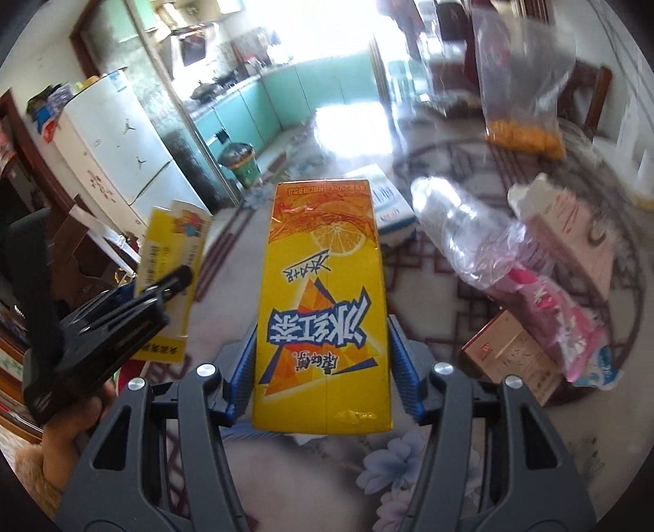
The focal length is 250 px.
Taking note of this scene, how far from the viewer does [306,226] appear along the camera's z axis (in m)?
0.124

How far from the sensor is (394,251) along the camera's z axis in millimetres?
268

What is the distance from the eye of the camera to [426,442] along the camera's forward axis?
0.144m

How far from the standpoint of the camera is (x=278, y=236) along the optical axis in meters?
0.123

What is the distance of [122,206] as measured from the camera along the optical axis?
1.208 m

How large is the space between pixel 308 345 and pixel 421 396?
1.89 inches

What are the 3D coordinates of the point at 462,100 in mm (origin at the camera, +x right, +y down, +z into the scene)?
(302, -343, 413)

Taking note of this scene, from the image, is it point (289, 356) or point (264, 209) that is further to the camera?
point (264, 209)

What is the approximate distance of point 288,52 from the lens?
7.112 feet

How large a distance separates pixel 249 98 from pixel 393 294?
102.47 inches

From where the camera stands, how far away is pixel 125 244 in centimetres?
55.5

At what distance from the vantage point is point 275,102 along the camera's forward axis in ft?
7.939

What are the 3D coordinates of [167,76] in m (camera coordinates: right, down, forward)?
(-1.001, -1.142, 1.048)

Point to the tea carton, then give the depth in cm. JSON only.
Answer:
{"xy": [322, 311], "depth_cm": 10.3}

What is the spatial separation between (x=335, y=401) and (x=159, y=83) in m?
1.881

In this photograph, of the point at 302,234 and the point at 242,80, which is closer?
the point at 302,234

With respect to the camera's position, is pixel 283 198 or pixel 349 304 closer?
pixel 349 304

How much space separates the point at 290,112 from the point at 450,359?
294.0 cm
